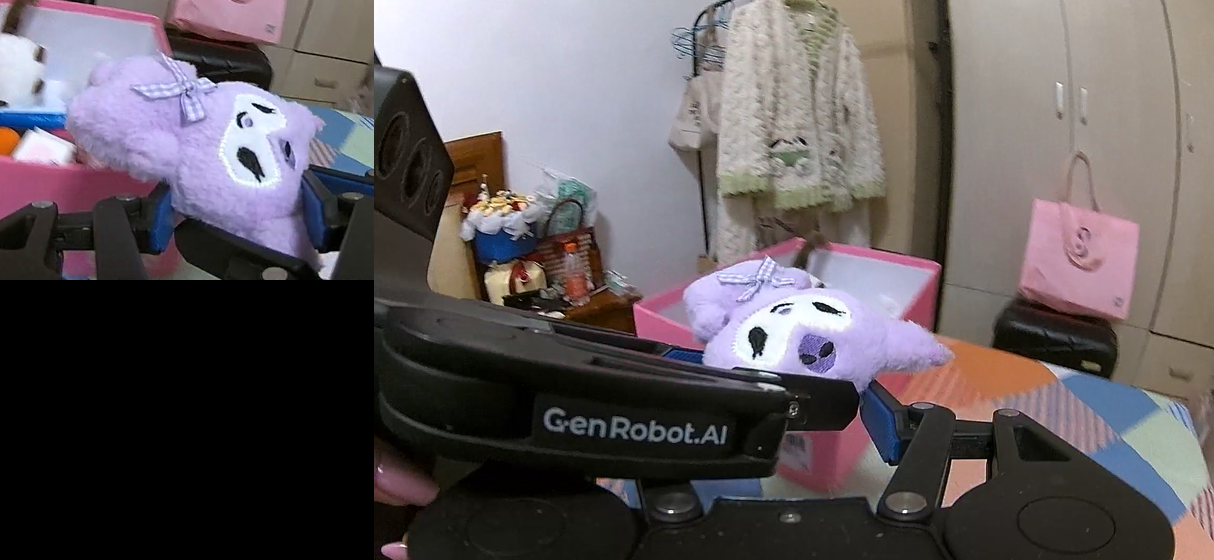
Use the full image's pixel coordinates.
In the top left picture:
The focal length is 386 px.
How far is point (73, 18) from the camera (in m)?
0.420
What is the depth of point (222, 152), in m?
0.130
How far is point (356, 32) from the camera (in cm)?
136.8
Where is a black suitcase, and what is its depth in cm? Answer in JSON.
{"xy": [222, 63], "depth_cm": 104.5}
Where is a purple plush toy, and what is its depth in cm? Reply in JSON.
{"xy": [211, 152], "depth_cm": 12.9}
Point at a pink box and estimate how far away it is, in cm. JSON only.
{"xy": [27, 189], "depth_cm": 18.9}
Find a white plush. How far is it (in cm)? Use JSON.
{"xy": [17, 70], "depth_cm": 34.0}
